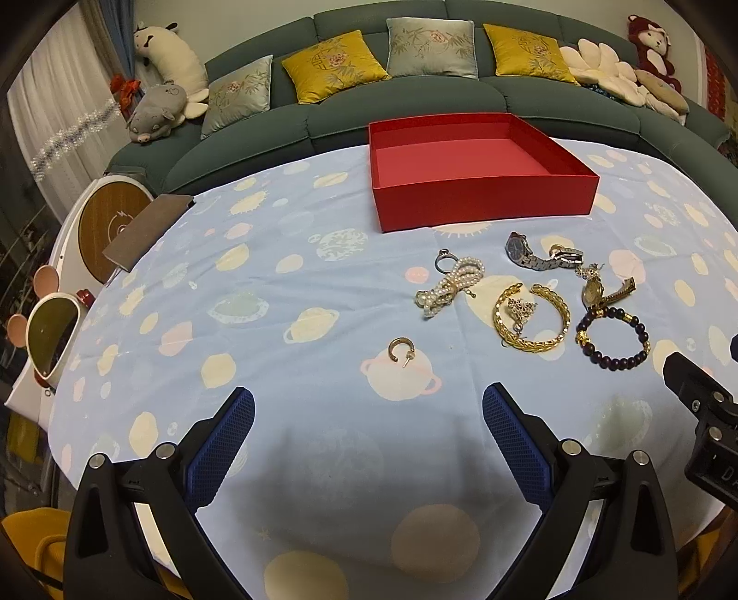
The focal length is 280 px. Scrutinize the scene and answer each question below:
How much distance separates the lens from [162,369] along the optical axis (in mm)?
220

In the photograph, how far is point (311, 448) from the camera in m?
0.158

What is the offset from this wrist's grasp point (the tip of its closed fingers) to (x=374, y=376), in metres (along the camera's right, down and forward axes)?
(0.003, 0.008, 0.051)

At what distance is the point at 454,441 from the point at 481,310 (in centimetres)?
9.5

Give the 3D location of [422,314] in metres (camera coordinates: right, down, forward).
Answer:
(0.037, 0.003, 0.204)

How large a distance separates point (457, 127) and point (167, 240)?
1.726 feet

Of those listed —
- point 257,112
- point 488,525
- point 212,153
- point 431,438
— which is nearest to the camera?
point 488,525

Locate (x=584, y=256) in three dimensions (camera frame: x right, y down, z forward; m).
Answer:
(0.195, -0.049, 0.204)

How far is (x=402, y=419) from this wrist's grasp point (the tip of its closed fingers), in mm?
46

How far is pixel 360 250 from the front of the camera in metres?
0.261

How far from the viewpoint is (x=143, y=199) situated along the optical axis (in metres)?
0.872

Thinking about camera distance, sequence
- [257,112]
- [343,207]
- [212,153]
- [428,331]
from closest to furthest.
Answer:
[428,331], [343,207], [212,153], [257,112]

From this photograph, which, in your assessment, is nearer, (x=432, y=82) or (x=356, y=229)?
(x=356, y=229)

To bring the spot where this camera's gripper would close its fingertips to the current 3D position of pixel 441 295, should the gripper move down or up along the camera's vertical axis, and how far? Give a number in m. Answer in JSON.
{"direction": "up", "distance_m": 0.045}

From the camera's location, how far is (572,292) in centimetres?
18.6

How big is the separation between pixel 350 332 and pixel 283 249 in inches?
5.52

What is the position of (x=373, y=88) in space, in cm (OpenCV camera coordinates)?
(1.3, -85.8, 86.2)

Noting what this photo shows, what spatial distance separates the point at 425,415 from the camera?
15.9 cm

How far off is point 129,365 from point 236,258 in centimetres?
18.3

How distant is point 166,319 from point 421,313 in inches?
10.88

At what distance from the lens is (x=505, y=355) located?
0.559ft

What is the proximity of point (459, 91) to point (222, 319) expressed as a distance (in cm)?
102.4

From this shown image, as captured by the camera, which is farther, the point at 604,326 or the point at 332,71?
the point at 332,71

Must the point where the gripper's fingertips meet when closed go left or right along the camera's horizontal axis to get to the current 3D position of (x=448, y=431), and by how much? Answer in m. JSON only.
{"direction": "right", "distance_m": 0.045}

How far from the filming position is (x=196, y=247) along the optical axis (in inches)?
13.66

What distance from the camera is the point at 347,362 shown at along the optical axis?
0.631 feet

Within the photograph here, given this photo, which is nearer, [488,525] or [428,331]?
[488,525]
